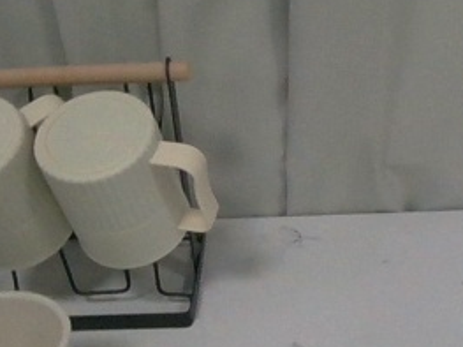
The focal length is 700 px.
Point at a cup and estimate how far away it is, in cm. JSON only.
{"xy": [102, 154], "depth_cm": 41.4}
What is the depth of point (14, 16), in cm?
50.4
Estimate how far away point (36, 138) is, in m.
0.423
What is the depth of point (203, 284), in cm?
55.5
